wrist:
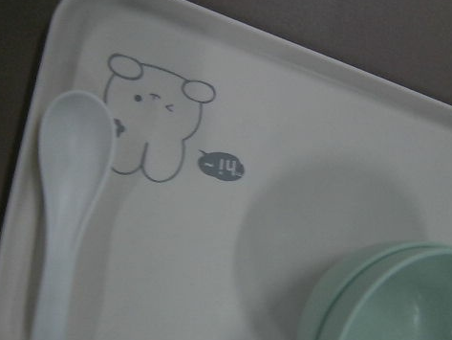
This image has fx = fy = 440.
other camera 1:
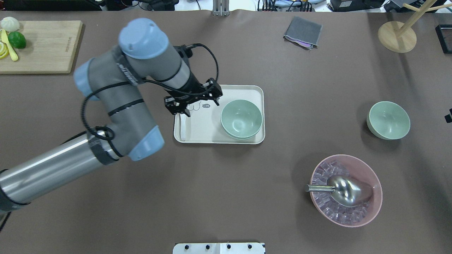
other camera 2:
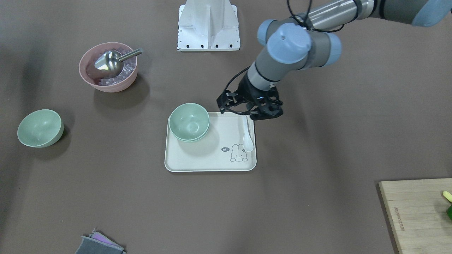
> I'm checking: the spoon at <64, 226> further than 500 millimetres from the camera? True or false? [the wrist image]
False.
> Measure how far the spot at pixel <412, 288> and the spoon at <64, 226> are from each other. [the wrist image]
The distance from the spot at pixel <412, 288> to the spoon at <64, 226> is 204 millimetres.
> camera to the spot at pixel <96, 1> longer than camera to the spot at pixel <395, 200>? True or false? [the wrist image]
False.
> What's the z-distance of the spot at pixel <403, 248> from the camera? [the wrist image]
Measured from the camera, the spot at pixel <403, 248> is 239 millimetres away.
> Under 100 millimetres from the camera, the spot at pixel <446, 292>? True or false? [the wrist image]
False.
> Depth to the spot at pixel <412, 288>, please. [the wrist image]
From the lens, the spot at pixel <412, 288> is about 266 millimetres away.
